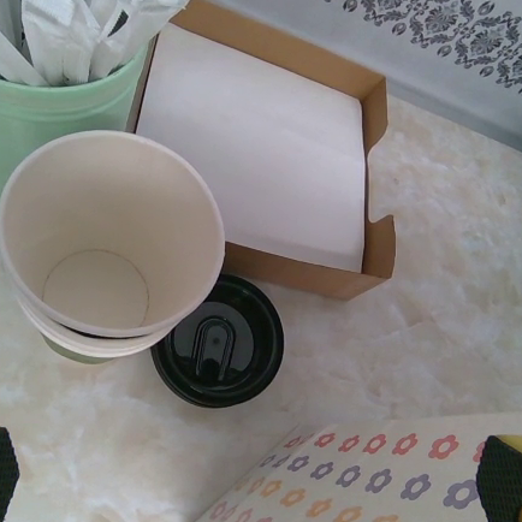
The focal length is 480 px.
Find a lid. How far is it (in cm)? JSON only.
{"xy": [218, 360], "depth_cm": 32.9}
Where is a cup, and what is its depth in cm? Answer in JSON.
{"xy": [111, 233], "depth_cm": 26.8}
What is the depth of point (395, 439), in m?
0.24
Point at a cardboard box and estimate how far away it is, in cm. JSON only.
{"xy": [205, 19], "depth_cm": 39.6}
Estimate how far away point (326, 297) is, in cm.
40.4
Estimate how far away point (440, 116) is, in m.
0.56
